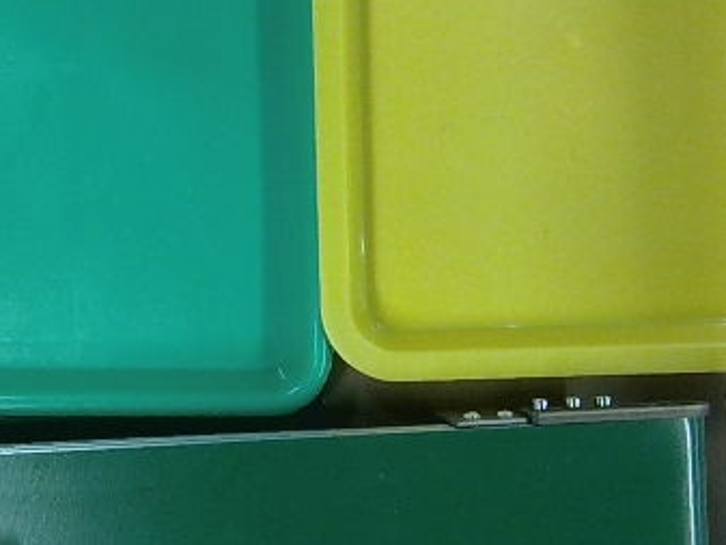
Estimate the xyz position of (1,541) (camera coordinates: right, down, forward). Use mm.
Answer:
(-157, 117, 419)

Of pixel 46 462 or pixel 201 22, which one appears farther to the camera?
pixel 201 22

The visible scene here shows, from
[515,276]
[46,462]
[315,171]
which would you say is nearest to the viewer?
[46,462]

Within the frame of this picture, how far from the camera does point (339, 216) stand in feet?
1.56

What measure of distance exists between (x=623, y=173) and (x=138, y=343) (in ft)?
0.85

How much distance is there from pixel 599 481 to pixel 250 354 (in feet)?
0.58

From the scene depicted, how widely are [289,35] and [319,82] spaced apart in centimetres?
3.8

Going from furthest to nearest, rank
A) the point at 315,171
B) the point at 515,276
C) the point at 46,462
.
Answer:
1. the point at 515,276
2. the point at 315,171
3. the point at 46,462

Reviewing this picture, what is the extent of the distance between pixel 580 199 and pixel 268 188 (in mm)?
159

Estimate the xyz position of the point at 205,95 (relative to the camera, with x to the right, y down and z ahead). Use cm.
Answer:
(-7.8, -8.8, 49.9)

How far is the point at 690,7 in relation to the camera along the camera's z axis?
52.3cm

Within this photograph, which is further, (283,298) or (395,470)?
(283,298)

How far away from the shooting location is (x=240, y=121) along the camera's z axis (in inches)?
19.70

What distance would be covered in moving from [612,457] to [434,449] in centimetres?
8.0

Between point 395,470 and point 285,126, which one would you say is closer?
point 395,470

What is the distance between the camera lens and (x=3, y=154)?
1.605 feet

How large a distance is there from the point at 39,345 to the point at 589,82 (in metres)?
0.31

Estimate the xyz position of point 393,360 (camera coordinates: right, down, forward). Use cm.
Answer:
(1.4, 4.2, 47.5)

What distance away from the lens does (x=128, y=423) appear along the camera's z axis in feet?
1.58

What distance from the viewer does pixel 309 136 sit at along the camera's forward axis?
1.611 ft

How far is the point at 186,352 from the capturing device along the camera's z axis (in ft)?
1.62

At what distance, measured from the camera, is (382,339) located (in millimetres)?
484

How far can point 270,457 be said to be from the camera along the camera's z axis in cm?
42.8
